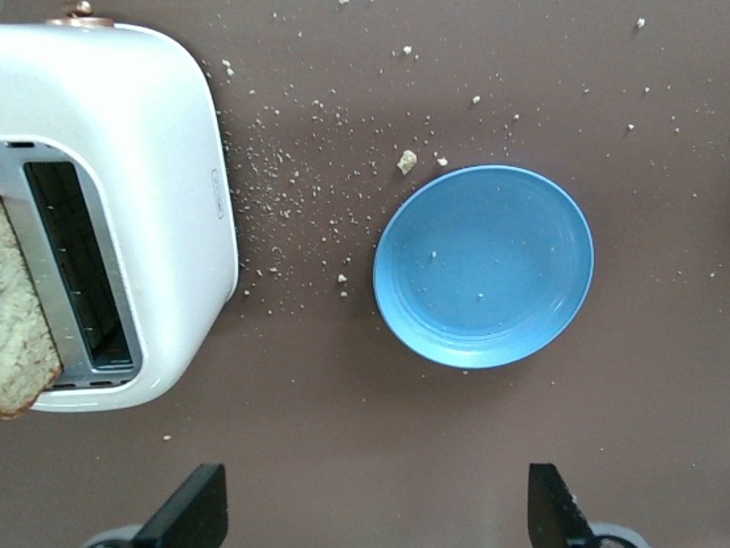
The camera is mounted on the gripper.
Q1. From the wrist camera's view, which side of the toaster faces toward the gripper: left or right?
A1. Right.

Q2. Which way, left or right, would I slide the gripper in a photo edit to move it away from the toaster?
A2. Right.

